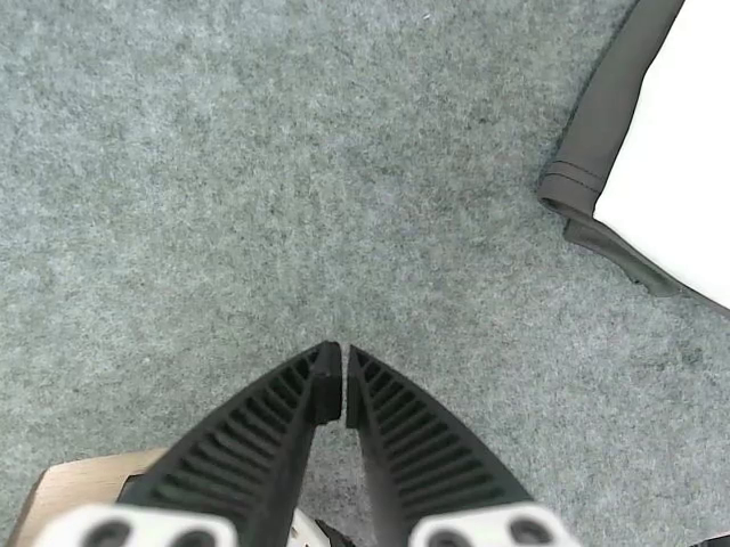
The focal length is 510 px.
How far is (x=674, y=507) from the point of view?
28.3cm

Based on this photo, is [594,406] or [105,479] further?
[594,406]

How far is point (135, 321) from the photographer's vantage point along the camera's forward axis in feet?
0.765

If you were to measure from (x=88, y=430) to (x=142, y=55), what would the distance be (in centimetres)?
16.9

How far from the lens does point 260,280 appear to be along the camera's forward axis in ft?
0.789

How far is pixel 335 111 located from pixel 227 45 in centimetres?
5.6

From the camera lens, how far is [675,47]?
24.2 centimetres

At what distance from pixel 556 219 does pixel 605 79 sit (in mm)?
70

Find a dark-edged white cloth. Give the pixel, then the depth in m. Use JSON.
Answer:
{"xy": [650, 171], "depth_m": 0.233}

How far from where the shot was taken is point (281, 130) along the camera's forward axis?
239mm

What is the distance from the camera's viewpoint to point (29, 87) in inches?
8.70

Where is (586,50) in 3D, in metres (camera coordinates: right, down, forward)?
(0.106, -0.113, 0.260)

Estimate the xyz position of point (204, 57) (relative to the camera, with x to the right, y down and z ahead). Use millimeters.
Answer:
(-77, -97, 231)

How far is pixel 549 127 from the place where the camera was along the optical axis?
0.260 metres

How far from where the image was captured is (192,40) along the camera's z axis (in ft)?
0.754

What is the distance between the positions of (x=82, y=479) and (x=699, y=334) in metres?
0.320

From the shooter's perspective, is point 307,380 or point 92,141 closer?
point 307,380

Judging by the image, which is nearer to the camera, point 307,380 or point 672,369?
point 307,380
